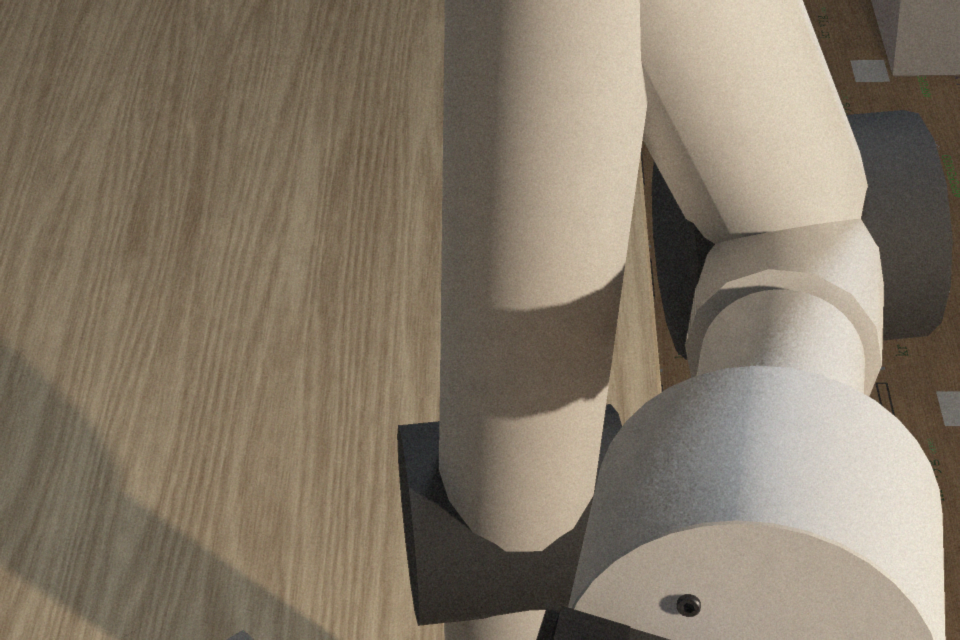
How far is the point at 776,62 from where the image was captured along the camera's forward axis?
502 millimetres

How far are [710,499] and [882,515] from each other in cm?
3.7

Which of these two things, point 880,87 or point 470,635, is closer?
point 470,635

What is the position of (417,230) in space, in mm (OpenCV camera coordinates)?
(-33, -48, 1125)

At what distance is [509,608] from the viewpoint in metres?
0.68

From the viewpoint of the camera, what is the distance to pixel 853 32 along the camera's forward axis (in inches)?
108.91

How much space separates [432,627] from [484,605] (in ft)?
0.68

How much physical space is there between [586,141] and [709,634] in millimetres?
128

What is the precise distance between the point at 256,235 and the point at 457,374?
1.771 ft

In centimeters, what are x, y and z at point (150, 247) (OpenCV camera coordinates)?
(-17.4, -3.8, 111.8)

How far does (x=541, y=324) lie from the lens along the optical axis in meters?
0.56

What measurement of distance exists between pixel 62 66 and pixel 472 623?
68.0 centimetres

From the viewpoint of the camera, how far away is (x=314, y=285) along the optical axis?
1.09 m

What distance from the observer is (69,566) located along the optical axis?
91.8 cm

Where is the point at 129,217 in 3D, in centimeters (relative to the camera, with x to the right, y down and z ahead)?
(-18.9, -5.5, 114.2)

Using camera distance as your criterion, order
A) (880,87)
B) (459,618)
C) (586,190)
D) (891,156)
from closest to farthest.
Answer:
(586,190), (891,156), (459,618), (880,87)

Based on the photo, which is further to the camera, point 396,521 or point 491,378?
point 396,521

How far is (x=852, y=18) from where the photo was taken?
2.80m

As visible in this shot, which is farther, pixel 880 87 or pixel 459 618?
pixel 880 87

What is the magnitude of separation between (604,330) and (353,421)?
0.43 metres

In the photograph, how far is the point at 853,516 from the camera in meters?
0.42

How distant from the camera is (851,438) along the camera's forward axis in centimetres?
44.9

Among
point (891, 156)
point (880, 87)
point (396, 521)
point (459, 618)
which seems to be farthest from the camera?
point (880, 87)
